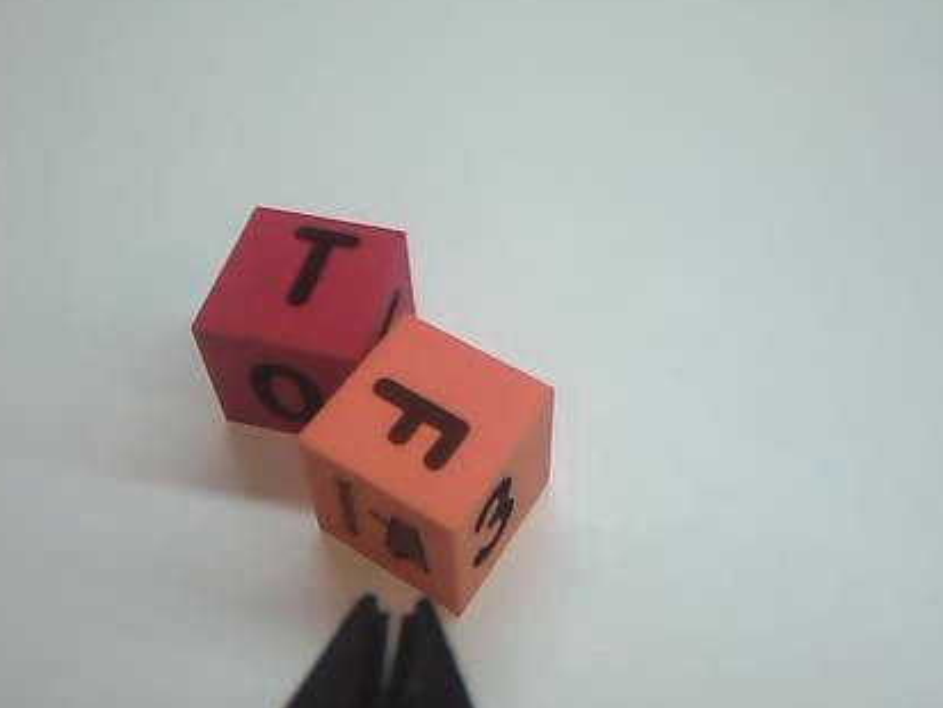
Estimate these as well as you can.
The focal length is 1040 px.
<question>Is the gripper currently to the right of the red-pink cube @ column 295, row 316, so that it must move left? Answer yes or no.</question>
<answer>Yes.</answer>
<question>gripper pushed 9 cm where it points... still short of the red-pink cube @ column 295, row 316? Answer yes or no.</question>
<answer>Yes.</answer>
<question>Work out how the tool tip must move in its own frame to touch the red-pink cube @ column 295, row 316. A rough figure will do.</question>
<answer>Left: 5 cm, then down: 10 cm, then forward: 18 cm.</answer>
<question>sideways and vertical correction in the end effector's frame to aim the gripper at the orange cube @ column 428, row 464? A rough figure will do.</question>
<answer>Left: 1 cm, then down: 11 cm.</answer>
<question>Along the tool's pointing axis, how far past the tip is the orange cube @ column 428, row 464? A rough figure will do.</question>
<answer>14 cm.</answer>
